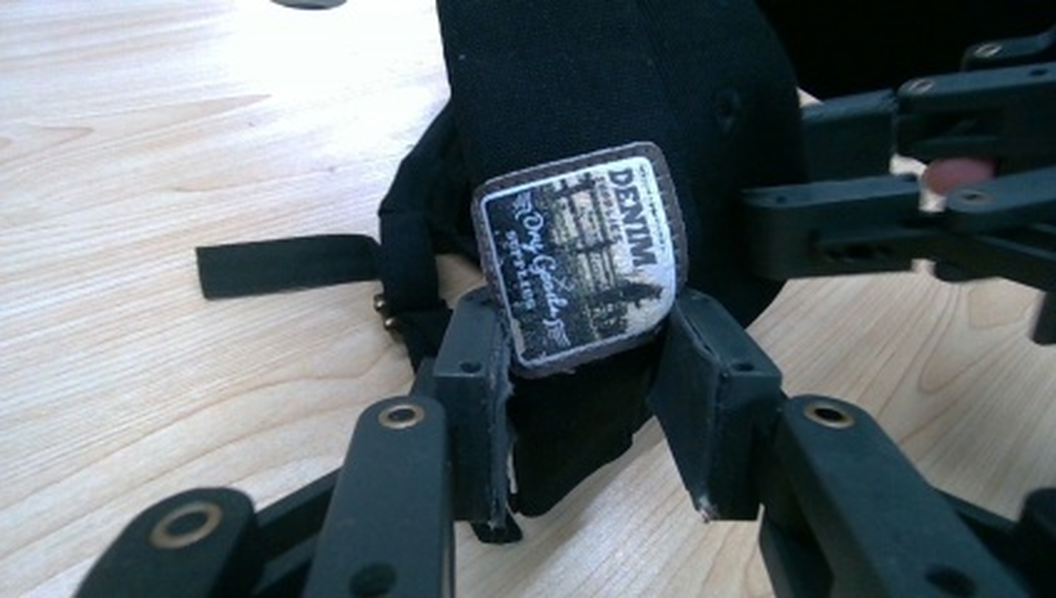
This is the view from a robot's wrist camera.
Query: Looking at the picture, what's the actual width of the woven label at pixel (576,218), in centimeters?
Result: roughly 3.5 cm
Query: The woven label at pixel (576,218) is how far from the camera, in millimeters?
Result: roughly 92 mm
